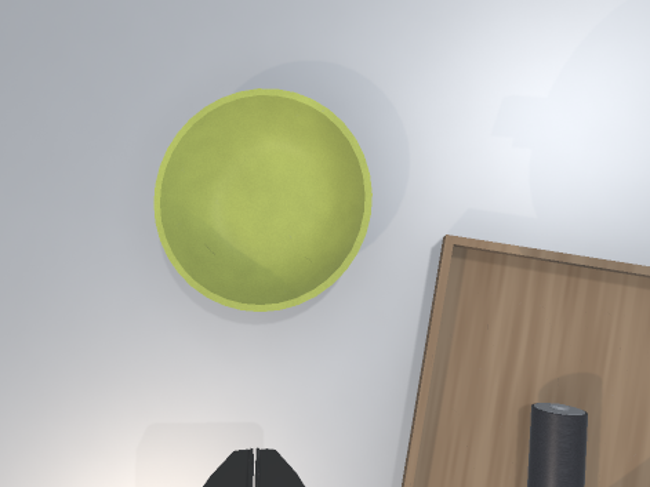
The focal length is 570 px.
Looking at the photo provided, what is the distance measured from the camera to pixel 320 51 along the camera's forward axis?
271 millimetres

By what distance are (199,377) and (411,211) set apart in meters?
0.127

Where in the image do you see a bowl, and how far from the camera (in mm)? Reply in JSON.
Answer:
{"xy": [262, 200], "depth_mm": 267}

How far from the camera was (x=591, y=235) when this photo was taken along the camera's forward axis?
25.1 centimetres

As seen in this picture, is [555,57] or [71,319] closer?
[555,57]

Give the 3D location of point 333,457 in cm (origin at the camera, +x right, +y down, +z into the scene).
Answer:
(0.4, 9.8, 26.1)

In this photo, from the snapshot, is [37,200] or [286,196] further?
[37,200]

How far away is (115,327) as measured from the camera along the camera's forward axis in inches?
10.94

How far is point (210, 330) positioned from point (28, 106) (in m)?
0.152

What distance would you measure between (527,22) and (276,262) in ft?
0.511

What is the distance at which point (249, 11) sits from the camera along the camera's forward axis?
0.277 m

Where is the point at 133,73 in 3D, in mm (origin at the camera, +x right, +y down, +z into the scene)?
(-97, -86, 284)

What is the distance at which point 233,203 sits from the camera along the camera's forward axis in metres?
0.269

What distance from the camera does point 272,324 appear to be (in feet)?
0.878

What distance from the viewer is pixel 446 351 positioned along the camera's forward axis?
9.99 inches

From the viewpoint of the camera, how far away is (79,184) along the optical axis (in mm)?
284

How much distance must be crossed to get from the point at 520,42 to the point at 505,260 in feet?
0.321
